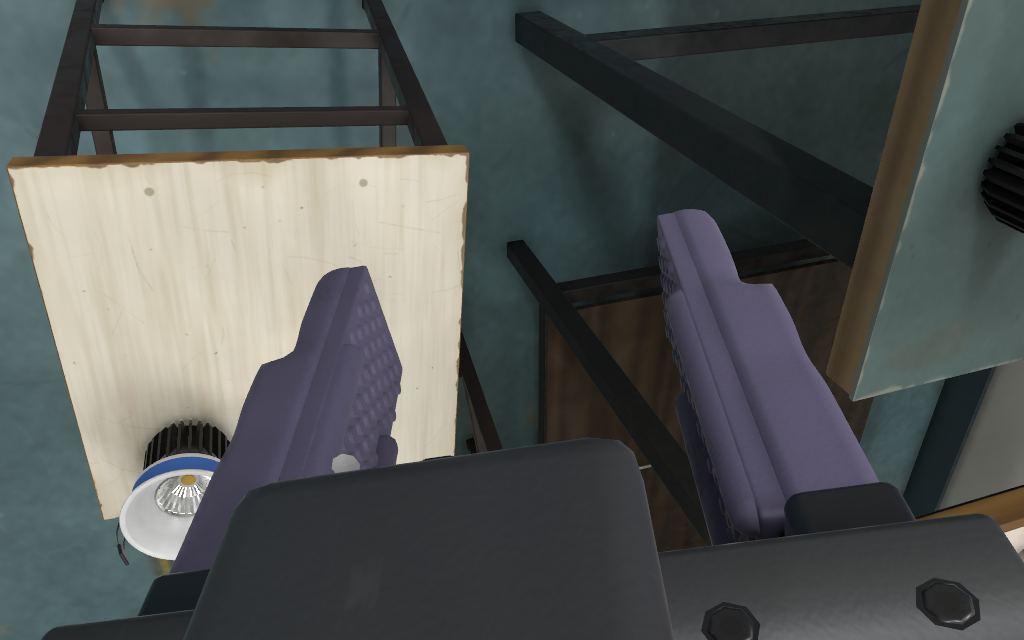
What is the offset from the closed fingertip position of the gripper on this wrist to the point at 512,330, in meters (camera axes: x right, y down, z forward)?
(-0.001, 0.024, 1.195)

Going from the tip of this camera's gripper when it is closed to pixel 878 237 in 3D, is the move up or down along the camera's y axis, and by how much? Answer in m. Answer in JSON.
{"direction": "up", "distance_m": 0.040}

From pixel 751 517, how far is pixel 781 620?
2.4 centimetres

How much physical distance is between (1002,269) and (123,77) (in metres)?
0.973

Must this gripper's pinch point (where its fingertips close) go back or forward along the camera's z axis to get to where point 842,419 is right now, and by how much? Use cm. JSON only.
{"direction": "back", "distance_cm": 6.4}

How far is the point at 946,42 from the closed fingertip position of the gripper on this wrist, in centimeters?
30.3

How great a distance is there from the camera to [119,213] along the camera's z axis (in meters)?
0.500

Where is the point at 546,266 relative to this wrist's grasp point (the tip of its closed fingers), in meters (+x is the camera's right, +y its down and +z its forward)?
(0.058, -0.087, 1.148)

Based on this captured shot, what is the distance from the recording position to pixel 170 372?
57.0 cm

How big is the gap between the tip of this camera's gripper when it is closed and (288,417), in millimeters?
59

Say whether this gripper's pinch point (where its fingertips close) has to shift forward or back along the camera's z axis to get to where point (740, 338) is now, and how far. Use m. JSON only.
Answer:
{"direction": "back", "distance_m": 0.048}

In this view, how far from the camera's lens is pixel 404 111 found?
64.9 centimetres

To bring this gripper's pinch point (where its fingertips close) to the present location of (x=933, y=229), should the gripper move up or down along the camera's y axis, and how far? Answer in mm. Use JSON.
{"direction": "up", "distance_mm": 43}

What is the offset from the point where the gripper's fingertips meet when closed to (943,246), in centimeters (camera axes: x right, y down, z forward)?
(23.2, -3.5, 25.3)

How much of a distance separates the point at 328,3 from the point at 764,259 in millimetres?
751

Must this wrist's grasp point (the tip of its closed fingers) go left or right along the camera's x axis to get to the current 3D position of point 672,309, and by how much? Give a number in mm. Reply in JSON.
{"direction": "right", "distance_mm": 24}

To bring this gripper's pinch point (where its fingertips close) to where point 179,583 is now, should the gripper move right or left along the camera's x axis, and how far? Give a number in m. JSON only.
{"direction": "left", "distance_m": 0.042}

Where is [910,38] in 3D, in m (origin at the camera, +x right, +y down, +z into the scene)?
(0.684, -0.483, 1.300)

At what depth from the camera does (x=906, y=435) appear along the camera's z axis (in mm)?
1909

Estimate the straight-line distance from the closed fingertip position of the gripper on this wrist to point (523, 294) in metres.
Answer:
1.163
